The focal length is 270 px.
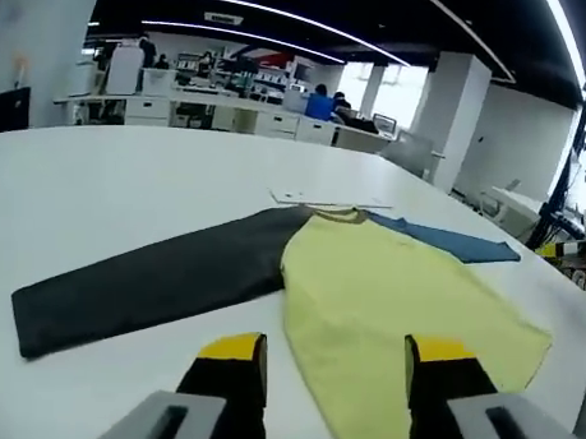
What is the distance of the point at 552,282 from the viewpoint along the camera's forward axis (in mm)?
419

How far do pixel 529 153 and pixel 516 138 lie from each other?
387mm

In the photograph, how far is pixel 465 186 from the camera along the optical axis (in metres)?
4.45

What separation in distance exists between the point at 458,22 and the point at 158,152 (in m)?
3.82

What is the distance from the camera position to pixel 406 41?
13.100ft

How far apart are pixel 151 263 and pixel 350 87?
7063 mm

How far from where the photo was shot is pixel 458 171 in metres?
4.10

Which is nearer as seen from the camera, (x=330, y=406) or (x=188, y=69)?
(x=330, y=406)

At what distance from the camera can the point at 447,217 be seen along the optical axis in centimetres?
64.4

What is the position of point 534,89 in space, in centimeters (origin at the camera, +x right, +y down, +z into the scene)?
(421.0, -243.6, 294.3)

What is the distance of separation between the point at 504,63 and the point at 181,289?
5179 millimetres

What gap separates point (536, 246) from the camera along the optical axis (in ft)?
2.50

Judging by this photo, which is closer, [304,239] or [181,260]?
[181,260]

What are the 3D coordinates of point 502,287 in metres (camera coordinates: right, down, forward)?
(0.374, 0.125, 0.368)

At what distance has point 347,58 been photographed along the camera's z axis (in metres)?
6.02

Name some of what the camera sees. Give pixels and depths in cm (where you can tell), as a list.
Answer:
- white table (65, 192)
- thin white sheet (327, 199): 55.7 cm
- dark grey sleeve (156, 281): 25.0 cm

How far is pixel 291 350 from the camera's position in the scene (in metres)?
0.22

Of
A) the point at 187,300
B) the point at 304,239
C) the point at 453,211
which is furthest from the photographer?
the point at 453,211
